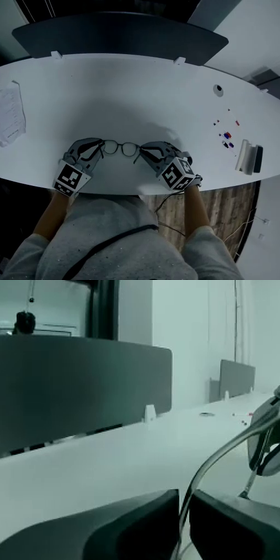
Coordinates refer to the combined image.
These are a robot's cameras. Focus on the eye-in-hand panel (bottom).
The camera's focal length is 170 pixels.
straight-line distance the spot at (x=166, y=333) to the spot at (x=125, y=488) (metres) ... 0.66
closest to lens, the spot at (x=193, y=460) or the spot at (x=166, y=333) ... spot at (x=193, y=460)
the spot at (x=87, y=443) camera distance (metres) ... 0.44
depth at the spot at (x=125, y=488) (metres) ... 0.26
